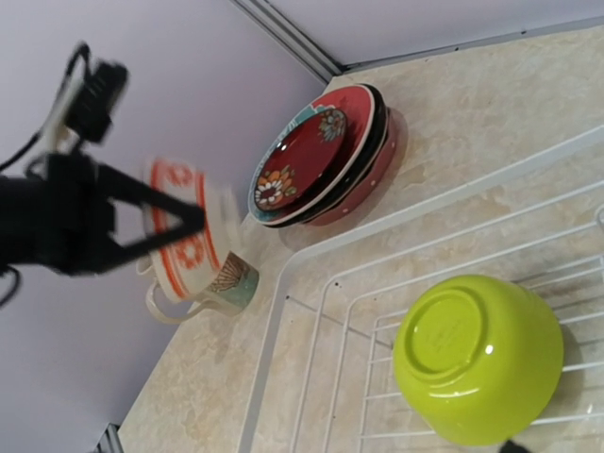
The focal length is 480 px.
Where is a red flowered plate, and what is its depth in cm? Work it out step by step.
Position in the image: (300, 158)
Opposite edges: (269, 210), (332, 108)
Span in the image = √((332 − 269)² + (210 − 108)²) = 120 px
Real span ≈ 15.7 cm
Depth = focal length × real span ÷ span in the image = 480 × 15.7 ÷ 120 = 62.8 cm
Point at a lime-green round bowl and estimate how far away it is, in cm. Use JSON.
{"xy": [478, 349], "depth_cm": 25.3}
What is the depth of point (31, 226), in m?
0.262
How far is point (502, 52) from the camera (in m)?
0.502
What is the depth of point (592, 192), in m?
0.331
